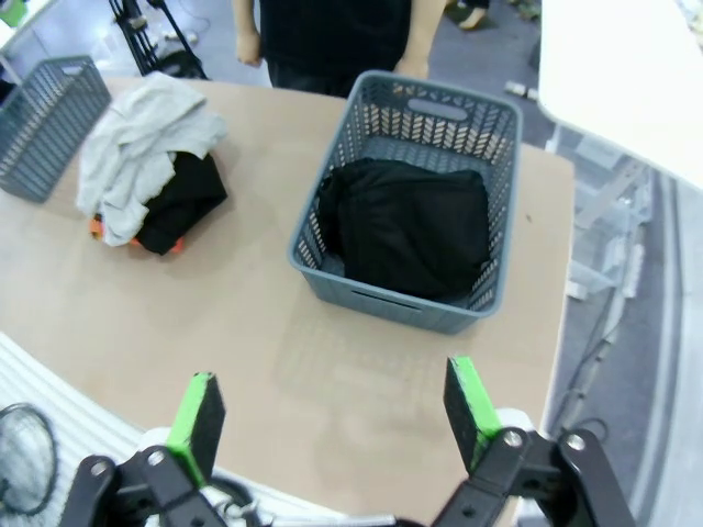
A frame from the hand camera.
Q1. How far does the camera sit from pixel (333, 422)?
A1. 45.9 cm.

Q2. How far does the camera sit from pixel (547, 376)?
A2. 46.3 cm.

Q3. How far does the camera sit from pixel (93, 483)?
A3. 7.3 cm.

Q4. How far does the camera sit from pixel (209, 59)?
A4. 198.6 cm.

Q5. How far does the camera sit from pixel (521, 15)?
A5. 207.5 cm.

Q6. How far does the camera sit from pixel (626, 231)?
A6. 139.5 cm.

